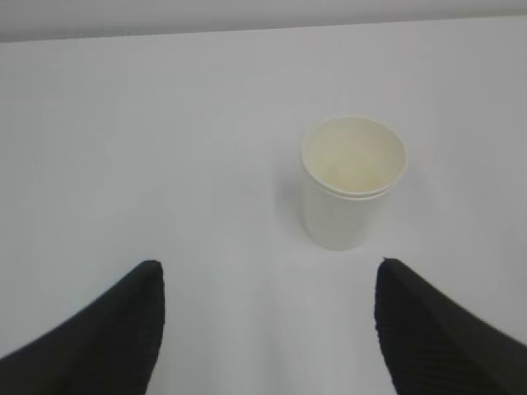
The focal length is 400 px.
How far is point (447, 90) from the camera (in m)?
0.452
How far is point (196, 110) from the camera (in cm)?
43.6
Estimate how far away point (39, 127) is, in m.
0.422
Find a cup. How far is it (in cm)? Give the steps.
Pixel: (354, 158)
Edges: (352, 116), (358, 245)
Apparent size = √((358 − 352)² + (245 − 116)²) = 129 px
Real size ≈ 9.9 cm
Distance from the camera = focal length × real size ÷ apparent size = 400 × 9.9 ÷ 129 = 30.7 cm
